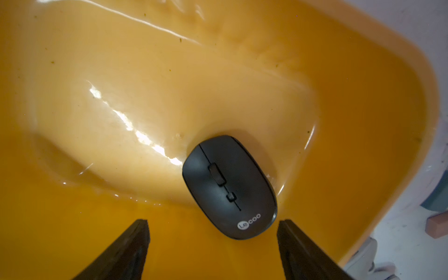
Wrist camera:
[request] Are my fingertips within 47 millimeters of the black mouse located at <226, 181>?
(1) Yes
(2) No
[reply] (1) Yes
